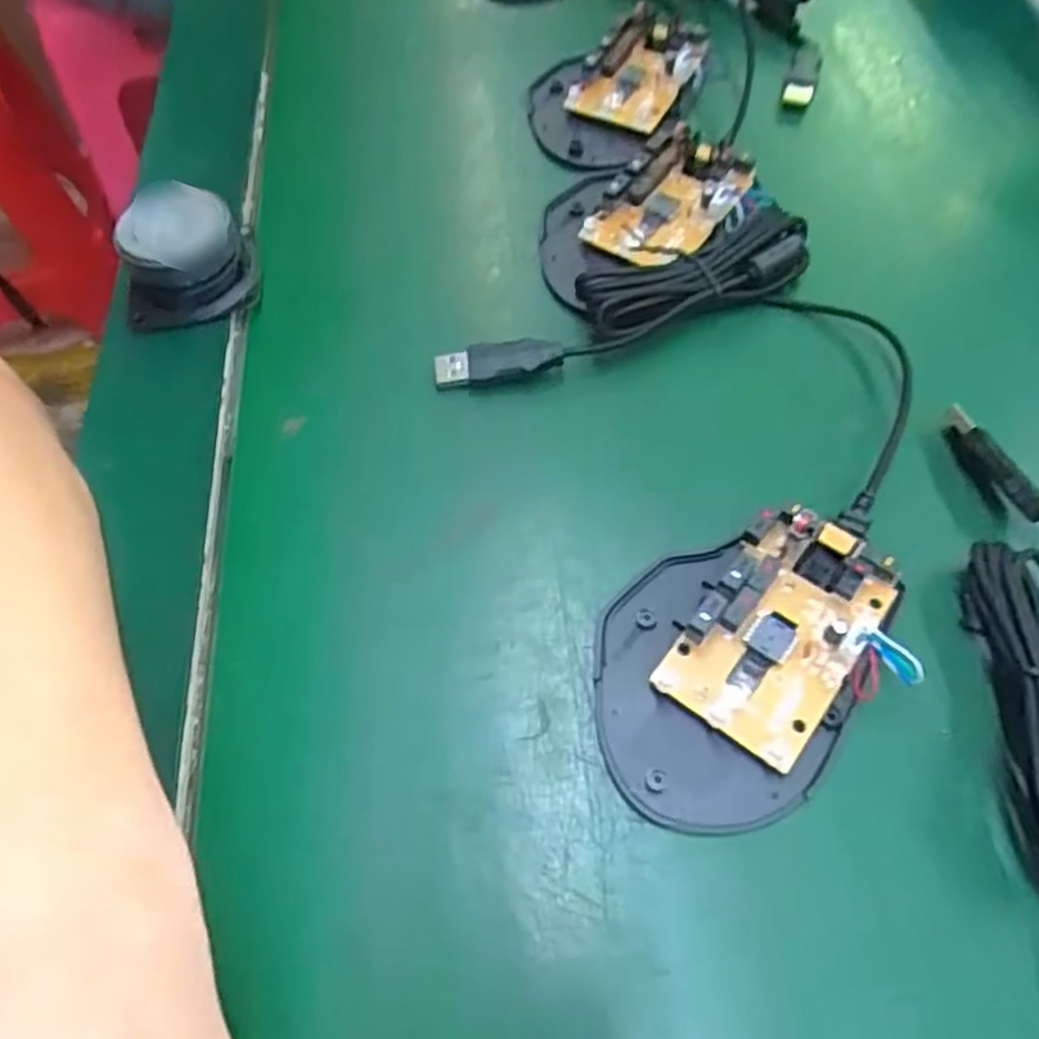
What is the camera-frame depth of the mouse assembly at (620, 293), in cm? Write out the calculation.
Opposite edges: (433, 360), (807, 234)
Real span parallel to the image plane ≈ 15.4 cm
Span in pixels = sqrt((807 - 433)^2 + (360 - 234)^2) = 395 px
Focal length ≈ 820 px
Depth = focal length * real span / span in pixels = 820 * 15.4 / 395 = 32.0 cm
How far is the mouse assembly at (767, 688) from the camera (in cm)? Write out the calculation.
Opposite edges: (765, 511), (765, 826)
Real span parallel to the image plane ≈ 9.1 cm
Span in pixels = 826 - 511 = 315 px
Depth = focal length * real span / span in pixels = 820 * 9.1 / 315 = 23.7 cm
